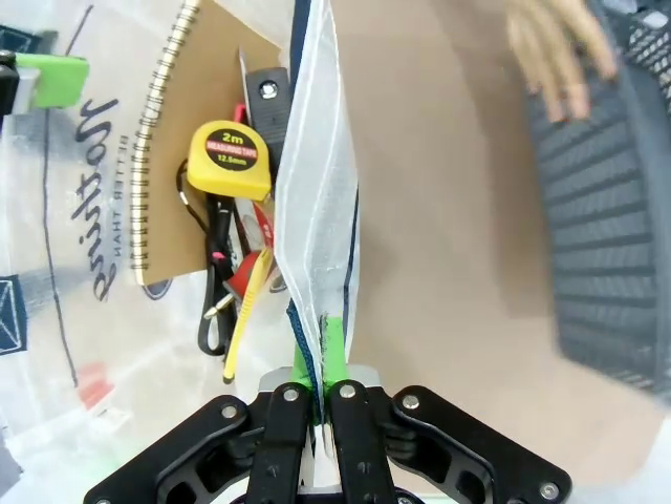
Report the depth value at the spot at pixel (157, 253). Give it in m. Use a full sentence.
From the lens, the spot at pixel (157, 253) is about 0.253 m away.
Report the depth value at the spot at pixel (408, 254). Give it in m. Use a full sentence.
From the lens, the spot at pixel (408, 254) is about 0.374 m away.
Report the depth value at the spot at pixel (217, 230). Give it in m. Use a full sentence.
From the lens, the spot at pixel (217, 230) is about 0.284 m away.
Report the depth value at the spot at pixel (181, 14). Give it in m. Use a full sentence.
From the lens, the spot at pixel (181, 14) is about 0.201 m away.
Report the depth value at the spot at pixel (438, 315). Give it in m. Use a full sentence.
From the lens, the spot at pixel (438, 315) is about 0.379 m away.
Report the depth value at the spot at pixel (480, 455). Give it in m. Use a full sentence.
From the lens, the spot at pixel (480, 455) is about 0.078 m away.
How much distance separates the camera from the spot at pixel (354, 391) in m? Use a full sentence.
Seen from the camera, the spot at pixel (354, 391) lies at a depth of 0.104 m.
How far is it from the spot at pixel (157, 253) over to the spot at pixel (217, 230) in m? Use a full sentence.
The spot at pixel (157, 253) and the spot at pixel (217, 230) sit about 0.051 m from each other.
